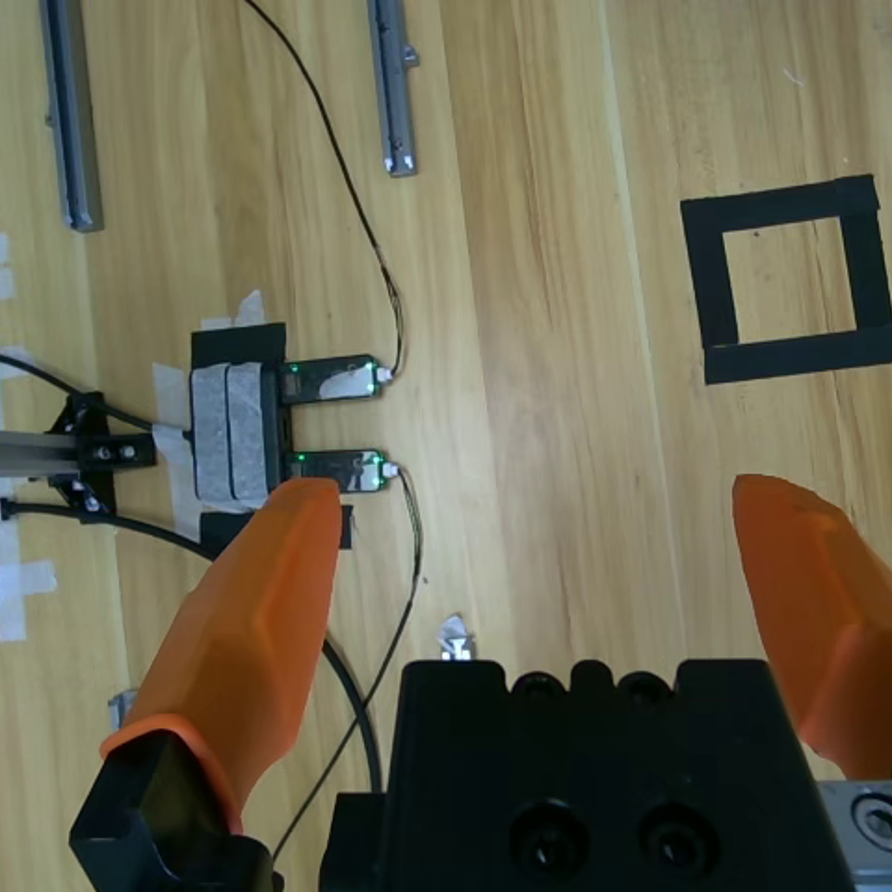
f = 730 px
Operator: Is a gripper opening of 2 in too small to fit around the black tape square located at (x=850, y=199)?
A: Yes
B: No
Robot: A
Operator: Tell me which way the black tape square located at (x=850, y=199) should move sideways to be centred in the frame.
A: right
B: left
Robot: B
